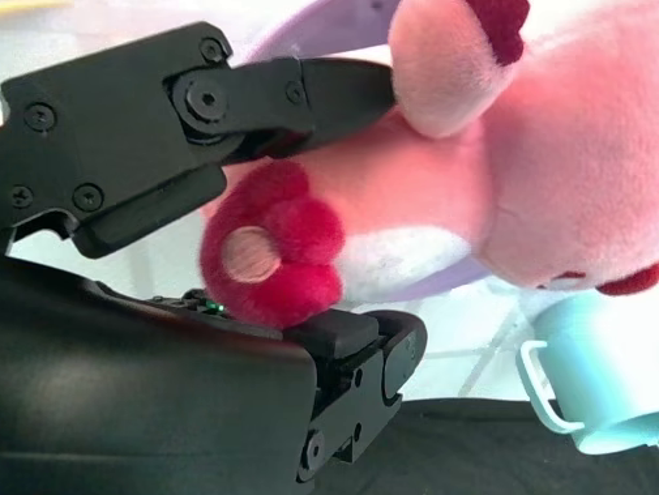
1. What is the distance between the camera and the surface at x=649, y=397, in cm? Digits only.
34.1
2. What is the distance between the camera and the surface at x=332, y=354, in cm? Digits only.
11.7
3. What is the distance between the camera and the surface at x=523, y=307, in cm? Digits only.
40.5
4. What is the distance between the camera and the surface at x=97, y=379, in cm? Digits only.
5.8
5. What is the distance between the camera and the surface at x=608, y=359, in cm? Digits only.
36.0
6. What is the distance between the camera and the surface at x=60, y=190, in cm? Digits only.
6.9
